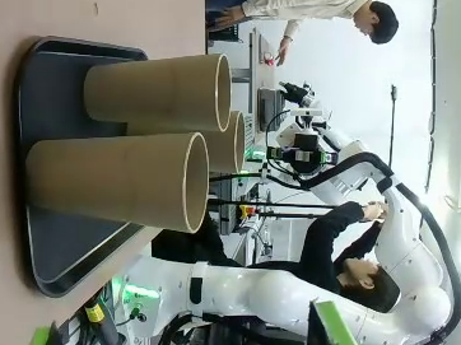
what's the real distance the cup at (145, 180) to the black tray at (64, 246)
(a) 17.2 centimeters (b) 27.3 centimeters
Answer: (a)
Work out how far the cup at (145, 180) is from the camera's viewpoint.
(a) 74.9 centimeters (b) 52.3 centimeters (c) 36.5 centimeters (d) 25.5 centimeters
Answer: (c)
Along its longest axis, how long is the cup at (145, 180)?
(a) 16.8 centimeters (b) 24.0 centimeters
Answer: (a)
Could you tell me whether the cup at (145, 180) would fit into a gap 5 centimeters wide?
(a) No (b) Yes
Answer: (a)
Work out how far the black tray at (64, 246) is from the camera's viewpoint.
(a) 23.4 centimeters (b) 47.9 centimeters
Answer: (b)
